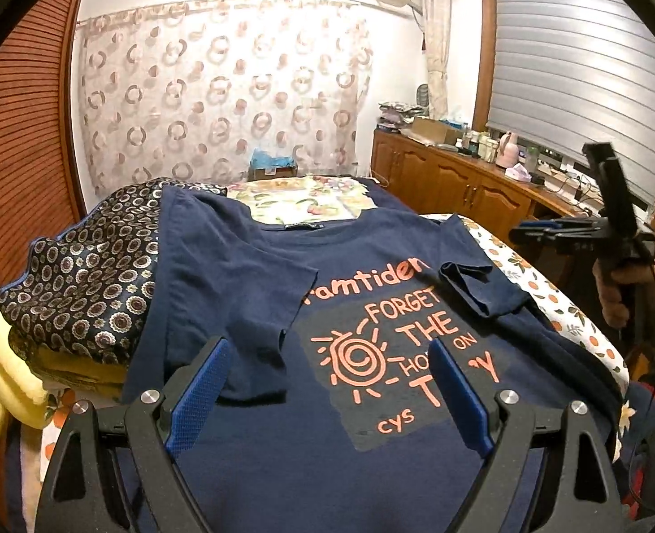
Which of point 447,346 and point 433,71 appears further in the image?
point 433,71

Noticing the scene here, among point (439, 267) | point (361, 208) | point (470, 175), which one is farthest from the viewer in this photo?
point (470, 175)

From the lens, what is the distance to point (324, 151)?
2046 millimetres

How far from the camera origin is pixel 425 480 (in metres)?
0.140

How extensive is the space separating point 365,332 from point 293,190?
1.151m

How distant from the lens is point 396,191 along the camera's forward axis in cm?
206.4

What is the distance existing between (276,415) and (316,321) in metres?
0.103

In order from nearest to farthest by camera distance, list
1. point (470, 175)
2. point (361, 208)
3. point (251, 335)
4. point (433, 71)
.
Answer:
point (251, 335) < point (361, 208) < point (470, 175) < point (433, 71)

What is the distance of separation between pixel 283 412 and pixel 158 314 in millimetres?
115

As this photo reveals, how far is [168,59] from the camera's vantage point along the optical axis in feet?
4.086

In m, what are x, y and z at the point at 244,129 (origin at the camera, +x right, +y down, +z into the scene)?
(-0.604, -0.984, 1.772)

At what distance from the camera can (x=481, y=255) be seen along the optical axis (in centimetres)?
38.2

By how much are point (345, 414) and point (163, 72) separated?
6.964 feet

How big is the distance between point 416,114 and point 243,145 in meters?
1.317

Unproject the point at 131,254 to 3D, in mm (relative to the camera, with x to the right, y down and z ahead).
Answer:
(-168, -11, 194)

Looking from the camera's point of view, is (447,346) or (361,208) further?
(361,208)

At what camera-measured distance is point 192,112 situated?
154.7cm

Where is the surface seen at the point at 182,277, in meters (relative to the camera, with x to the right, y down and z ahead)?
(-0.120, 0.009, 0.208)

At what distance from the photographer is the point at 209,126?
1.653 metres

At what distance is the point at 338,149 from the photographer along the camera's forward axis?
2.072 meters

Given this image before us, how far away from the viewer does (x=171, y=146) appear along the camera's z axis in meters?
1.606

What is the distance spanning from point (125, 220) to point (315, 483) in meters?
0.296

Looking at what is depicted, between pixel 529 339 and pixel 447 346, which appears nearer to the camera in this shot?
pixel 447 346
